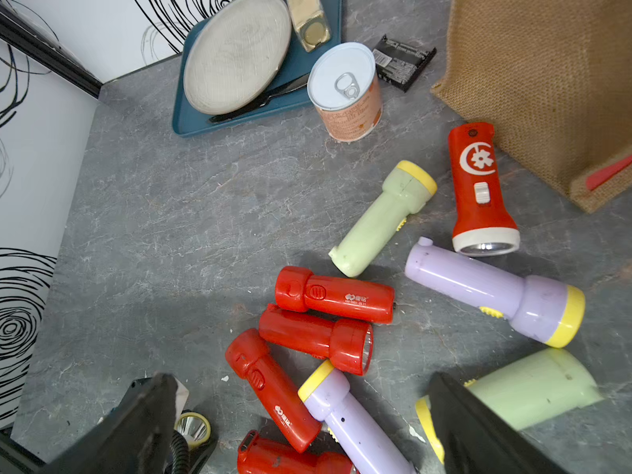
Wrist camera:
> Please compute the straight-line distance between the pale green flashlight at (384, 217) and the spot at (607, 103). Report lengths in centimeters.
Just about 16.8 centimetres.
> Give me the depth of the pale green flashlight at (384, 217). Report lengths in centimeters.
About 26.5 centimetres.
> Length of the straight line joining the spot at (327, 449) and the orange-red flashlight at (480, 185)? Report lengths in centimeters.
It comes to 28.0 centimetres.
